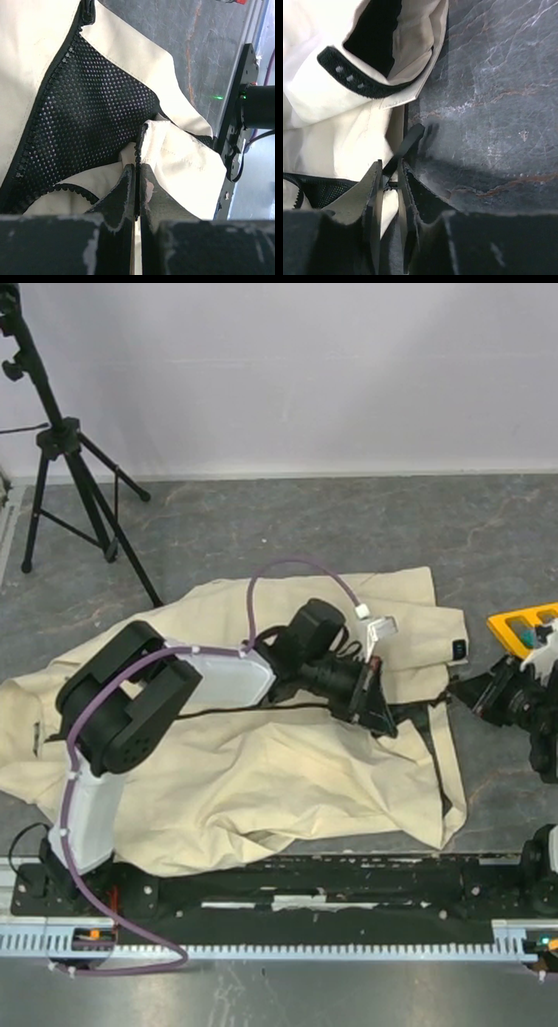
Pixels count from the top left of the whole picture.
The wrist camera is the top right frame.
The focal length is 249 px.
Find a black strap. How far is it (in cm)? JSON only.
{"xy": [358, 77], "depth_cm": 11.0}
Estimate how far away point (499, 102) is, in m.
0.12
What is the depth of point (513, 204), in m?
0.12
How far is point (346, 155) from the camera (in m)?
0.20
